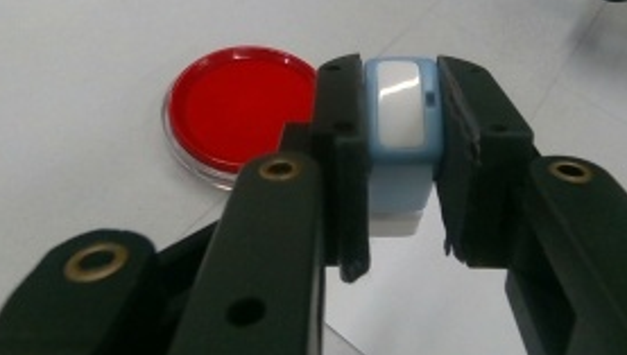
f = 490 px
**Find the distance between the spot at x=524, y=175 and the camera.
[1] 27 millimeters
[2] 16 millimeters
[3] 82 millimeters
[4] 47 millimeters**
3

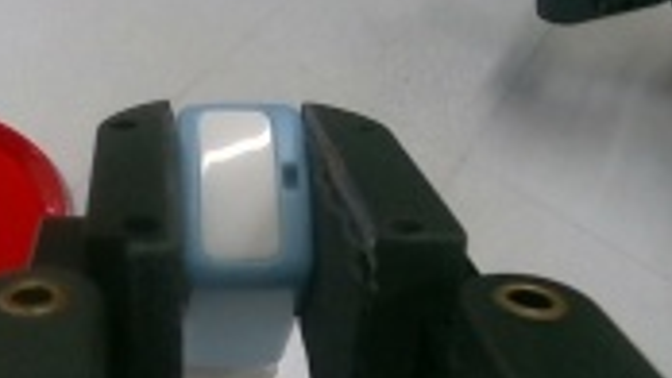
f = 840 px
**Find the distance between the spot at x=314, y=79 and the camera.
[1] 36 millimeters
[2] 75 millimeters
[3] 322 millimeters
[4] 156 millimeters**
3

